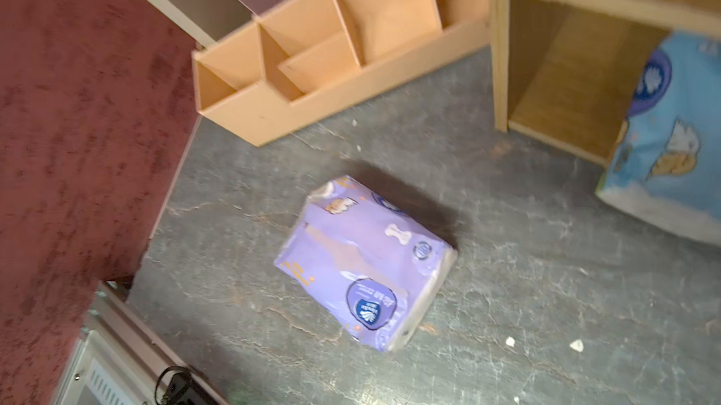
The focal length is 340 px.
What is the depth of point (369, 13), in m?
0.340
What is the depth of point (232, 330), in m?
0.417
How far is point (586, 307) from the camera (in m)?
0.274
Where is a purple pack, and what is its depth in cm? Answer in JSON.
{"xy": [360, 254], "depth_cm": 28.7}
